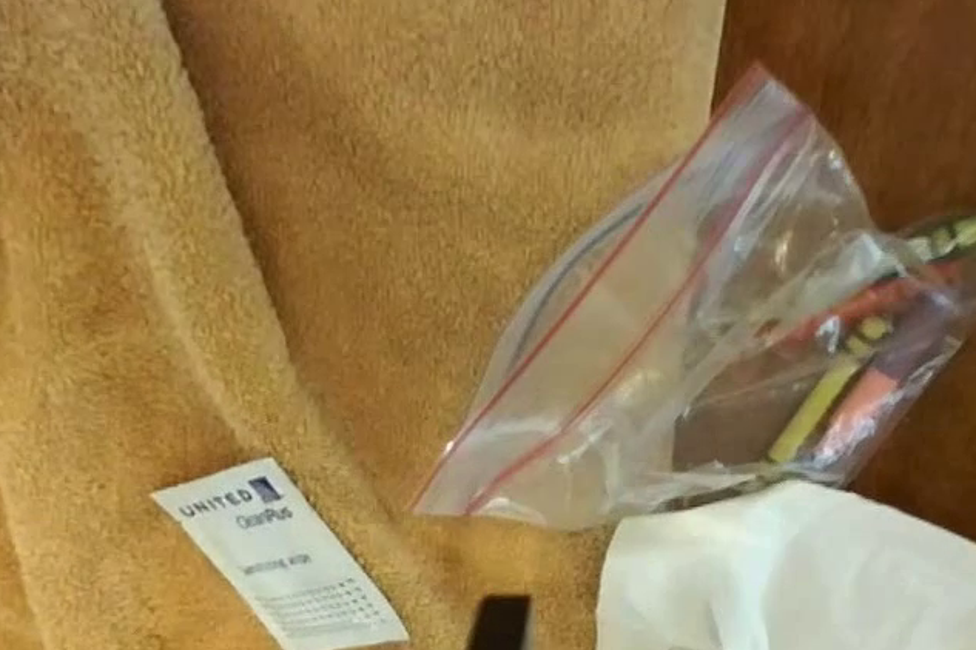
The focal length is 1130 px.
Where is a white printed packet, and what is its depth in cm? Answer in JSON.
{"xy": [281, 558], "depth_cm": 38.1}
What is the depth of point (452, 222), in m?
0.34
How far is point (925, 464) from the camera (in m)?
0.39
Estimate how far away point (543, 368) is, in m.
0.29
